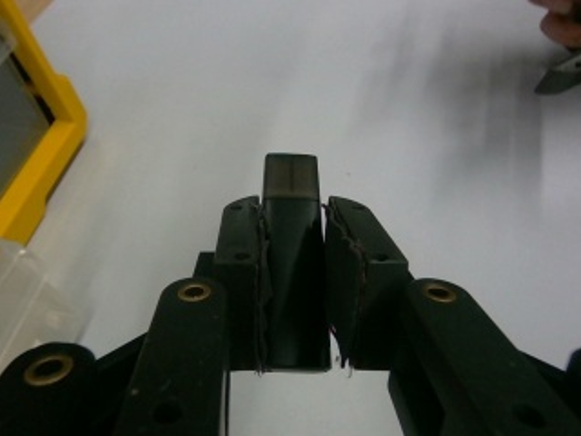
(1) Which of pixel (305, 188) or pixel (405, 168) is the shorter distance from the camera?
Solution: pixel (305, 188)
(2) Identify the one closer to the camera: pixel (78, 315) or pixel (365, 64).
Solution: pixel (78, 315)
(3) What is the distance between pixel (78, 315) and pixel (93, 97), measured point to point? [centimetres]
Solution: 18.2
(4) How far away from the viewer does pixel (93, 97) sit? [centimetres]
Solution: 30.7
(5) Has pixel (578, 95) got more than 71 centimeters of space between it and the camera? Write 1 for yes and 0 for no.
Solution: 0
